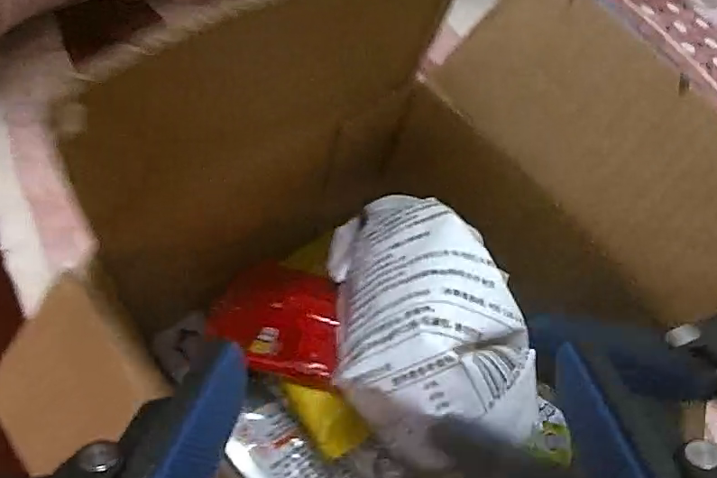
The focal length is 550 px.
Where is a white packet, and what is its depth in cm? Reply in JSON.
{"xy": [433, 326], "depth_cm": 14.1}
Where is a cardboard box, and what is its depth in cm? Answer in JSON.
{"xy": [227, 139], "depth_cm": 14.6}
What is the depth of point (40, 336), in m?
0.129
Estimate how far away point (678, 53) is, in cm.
50.2
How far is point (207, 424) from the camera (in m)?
0.092
